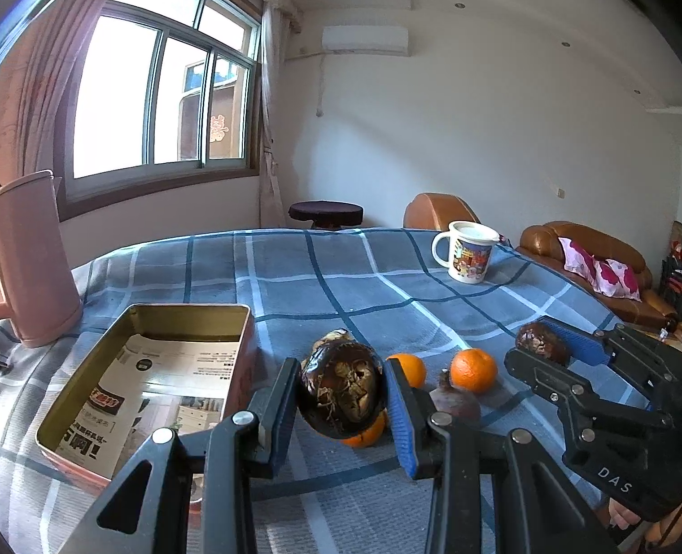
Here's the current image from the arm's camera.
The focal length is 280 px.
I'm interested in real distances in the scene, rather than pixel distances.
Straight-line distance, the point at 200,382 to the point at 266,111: 243 centimeters.
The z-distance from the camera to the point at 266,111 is 202 centimeters.
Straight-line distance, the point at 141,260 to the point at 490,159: 268 centimeters.
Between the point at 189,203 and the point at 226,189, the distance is 45 centimeters.
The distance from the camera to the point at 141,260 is 37 centimeters.
